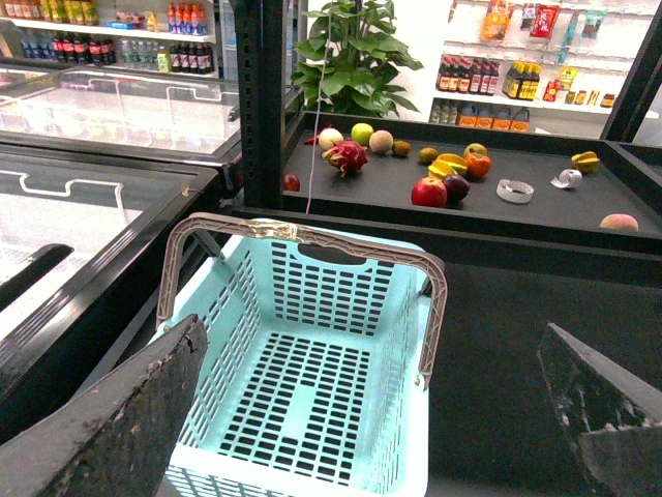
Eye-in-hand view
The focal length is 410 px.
Input: From the camera, how far is pixel (x=375, y=481)? No need to be exact. Reply in plain English.
Output: It's about 44 cm away.
Input: Measure pixel (x=375, y=481) to pixel (x=589, y=402), straight line. No need to be exact. Reply in plain English.
Output: ~42 cm
Input: Between pixel (x=218, y=223) and pixel (x=327, y=414), how much farther out is the latter? No need to be exact. Reply in plain English.
Output: Looks like 17 cm.
Input: What's the depth of pixel (x=612, y=227) in this frame? No need to be exact. Reply in plain English.
Output: Approximately 106 cm.
